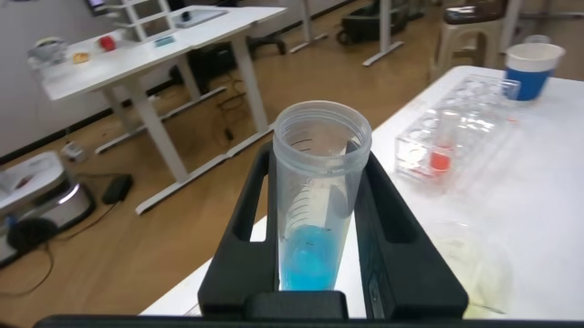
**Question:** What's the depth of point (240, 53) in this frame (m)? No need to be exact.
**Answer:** About 1.6 metres.

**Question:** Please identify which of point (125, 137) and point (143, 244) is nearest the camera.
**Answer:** Point (143, 244).

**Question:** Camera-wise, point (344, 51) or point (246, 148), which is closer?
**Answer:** Point (246, 148).

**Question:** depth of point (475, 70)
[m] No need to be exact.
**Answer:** About 0.7 metres.

